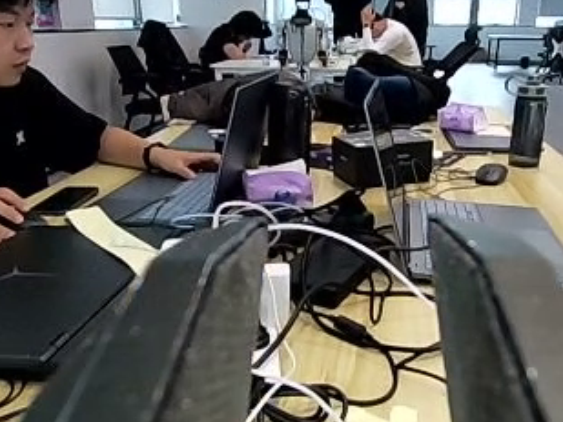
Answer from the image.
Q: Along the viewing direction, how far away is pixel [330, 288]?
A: 26.9 inches
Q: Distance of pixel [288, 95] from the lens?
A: 43.7 inches
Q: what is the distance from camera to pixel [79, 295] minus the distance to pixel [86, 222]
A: -8.2 inches
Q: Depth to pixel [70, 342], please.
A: 23.5 inches
